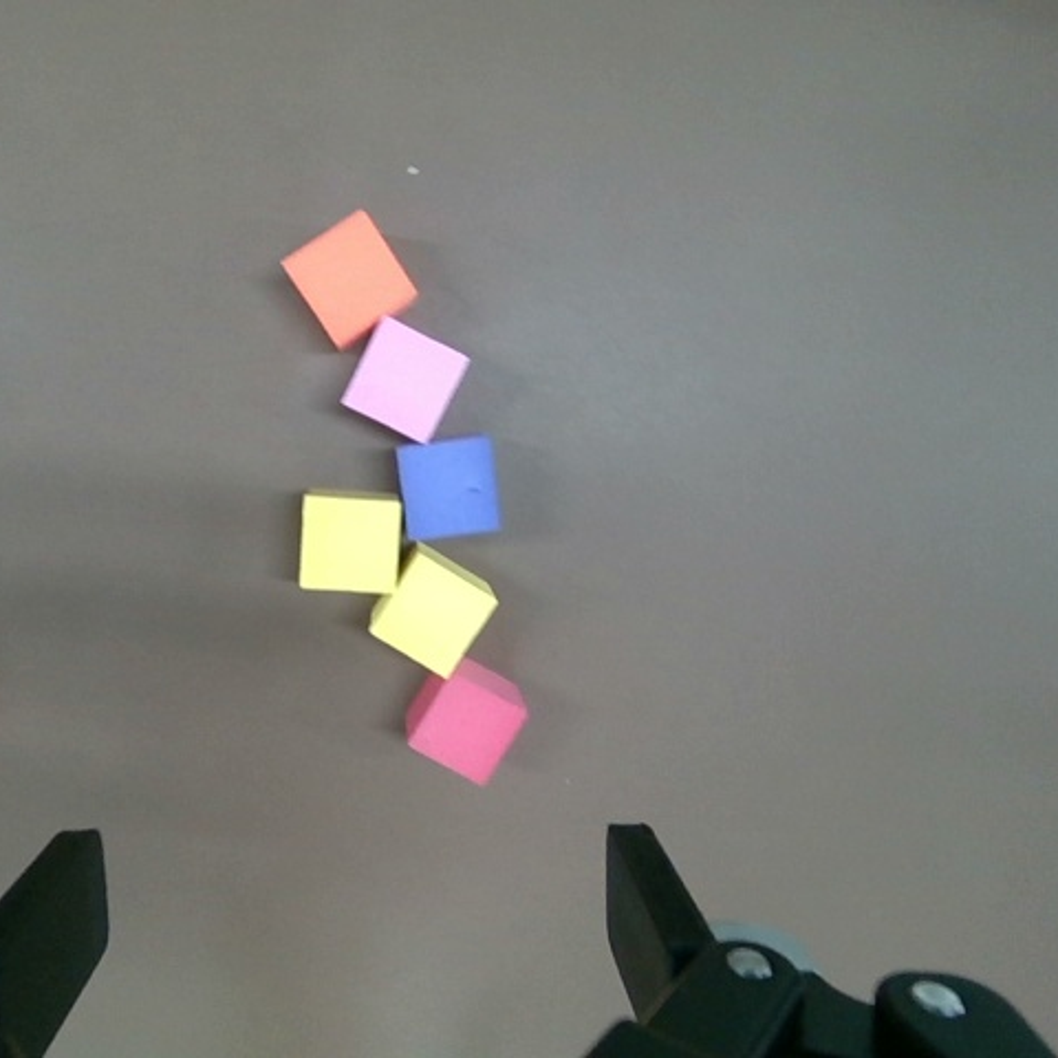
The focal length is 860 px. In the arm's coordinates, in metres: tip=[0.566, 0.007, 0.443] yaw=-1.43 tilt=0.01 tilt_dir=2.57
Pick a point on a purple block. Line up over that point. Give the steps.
Purple block: pixel (404, 380)
Spot straight below the gripper: (394, 552)
Gap right in the picture ≈ 0.007 m
Gap up in the picture ≈ 0.108 m
Picture right, in the arm's axes = (cos(yaw), sin(yaw)) = (cos(-1.43), sin(-1.43)) = (0.140, -0.990)
Picture up, in the arm's axes = (-sin(yaw), cos(yaw)) = (0.990, 0.140)
Move = gap right × picture right + gap up × picture up = 0.007 × (0.140, -0.990) + 0.108 × (0.990, 0.140) = (0.108, 0.008) m
Goal = tip + move = (0.566, 0.007) + (0.108, 0.008) = (0.674, 0.015) m
Distance to move = √(0.108² + 0.008²) = 0.108 m
Lined up already (within 0.02 m)? 0.108 ≥ 0.02, so no
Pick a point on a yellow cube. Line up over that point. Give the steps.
Yellow cube: pixel (439, 605)
Spot straight below the gripper: (394, 552)
Gap right in the picture ≈ 0.028 m
Gap up in the picture ≈ -0.035 m
Picture right, in the arm's axes = (cos(yaw), sin(yaw)) = (cos(-1.43), sin(-1.43)) = (0.140, -0.990)
Picture up, in the arm's axes = (-sin(yaw), cos(yaw)) = (0.990, 0.140)
Move = gap right × picture right + gap up × picture up = 0.028 × (0.140, -0.990) + (-0.035) × (0.990, 0.140) = (-0.031, -0.033) m
Goal = tip + move = (0.566, 0.007) + (-0.031, -0.033) = (0.535, -0.026) m
Distance to move = √((-0.031)² + (-0.033)²) = 0.045 m
Lined up already (within 0.02 m)? 0.045 ≥ 0.02, so no
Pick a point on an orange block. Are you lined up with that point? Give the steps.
Orange block: pixel (351, 281)
Spot straight below the gripper: (394, 552)
Gap right in the picture ≈ -0.024 m
Gap up in the picture ≈ 0.168 m
Picture right, in the arm's axes = (cos(yaw), sin(yaw)) = (cos(-1.43), sin(-1.43)) = (0.140, -0.990)
Picture up, in the arm's axes = (-sin(yaw), cos(yaw)) = (0.990, 0.140)
Move = gap right × picture right + gap up × picture up = -0.024 × (0.140, -0.990) + 0.168 × (0.990, 0.140) = (0.163, 0.047) m
Goal = tip + move = (0.566, 0.007) + (0.163, 0.047) = (0.729, 0.054) m
Distance to move = √(0.163² + 0.047²) = 0.170 m
Lined up (within 0.02 m)? 0.170 ≥ 0.02, so no
